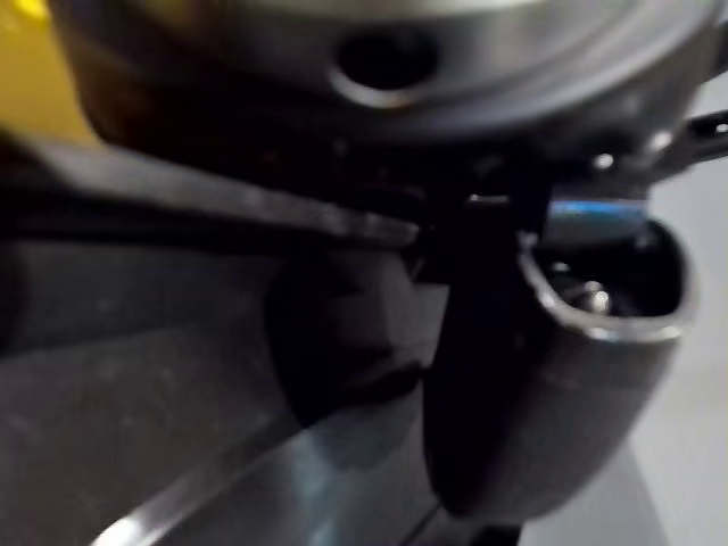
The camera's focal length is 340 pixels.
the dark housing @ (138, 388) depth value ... 4.5cm
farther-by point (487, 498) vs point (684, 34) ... 2.5cm
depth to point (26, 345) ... 3.8cm
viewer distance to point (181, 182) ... 4.6cm
